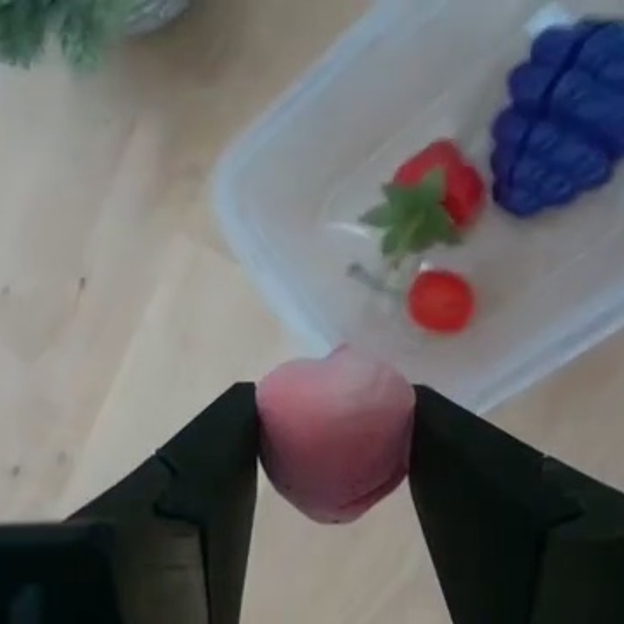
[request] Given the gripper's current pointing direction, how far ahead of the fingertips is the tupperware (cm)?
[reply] 14.5
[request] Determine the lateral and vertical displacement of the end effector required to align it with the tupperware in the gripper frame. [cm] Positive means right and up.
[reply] (-0.5, 0.1)
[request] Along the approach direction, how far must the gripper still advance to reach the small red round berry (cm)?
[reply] 9.8
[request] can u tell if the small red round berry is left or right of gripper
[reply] right
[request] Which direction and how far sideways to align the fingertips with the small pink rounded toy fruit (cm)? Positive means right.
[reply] -0.2
